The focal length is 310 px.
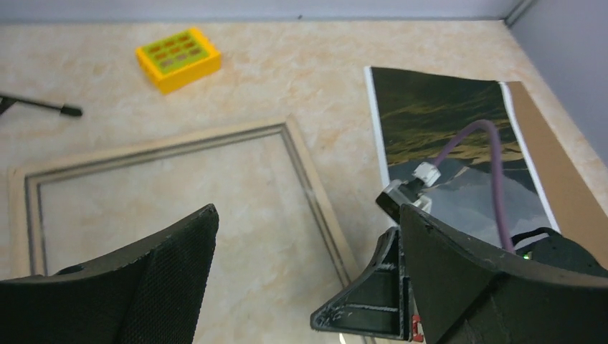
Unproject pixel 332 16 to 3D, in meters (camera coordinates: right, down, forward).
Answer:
(0.046, -0.305, 0.607)

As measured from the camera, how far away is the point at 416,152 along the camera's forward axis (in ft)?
1.622

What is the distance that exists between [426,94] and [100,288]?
22.77 inches

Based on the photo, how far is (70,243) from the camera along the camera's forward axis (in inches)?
13.09

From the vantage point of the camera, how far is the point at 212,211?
0.141 meters

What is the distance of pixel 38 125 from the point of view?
377 millimetres

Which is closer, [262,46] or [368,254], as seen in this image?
[368,254]

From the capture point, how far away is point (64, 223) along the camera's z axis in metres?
0.339

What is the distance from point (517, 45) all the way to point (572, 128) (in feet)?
0.744

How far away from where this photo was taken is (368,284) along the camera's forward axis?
28.8cm

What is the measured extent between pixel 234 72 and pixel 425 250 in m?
0.442

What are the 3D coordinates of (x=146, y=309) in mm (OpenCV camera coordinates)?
(-44, 37, 82)

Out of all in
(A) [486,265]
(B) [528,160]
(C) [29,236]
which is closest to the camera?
(A) [486,265]

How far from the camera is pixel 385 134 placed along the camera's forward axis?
1.629ft

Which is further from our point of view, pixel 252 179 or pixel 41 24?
pixel 41 24

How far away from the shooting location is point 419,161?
1.603ft

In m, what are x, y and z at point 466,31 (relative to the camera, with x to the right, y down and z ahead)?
(0.348, -0.309, 0.678)

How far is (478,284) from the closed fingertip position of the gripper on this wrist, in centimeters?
8.3

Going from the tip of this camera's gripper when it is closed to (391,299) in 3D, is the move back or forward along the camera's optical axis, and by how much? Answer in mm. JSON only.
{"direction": "forward", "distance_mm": 133}

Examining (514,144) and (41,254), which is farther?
(514,144)

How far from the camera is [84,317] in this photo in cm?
6.0

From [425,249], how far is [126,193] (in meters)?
0.365

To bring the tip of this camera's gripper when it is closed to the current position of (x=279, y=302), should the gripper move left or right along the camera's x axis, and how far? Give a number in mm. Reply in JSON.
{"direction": "left", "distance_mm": 34}

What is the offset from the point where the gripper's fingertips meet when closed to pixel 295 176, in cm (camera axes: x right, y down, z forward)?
(-1.8, -1.3, 28.1)

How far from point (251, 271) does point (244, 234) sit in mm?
44

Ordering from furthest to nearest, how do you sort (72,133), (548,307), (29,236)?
(72,133) → (29,236) → (548,307)

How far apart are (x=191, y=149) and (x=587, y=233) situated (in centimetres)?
63.5
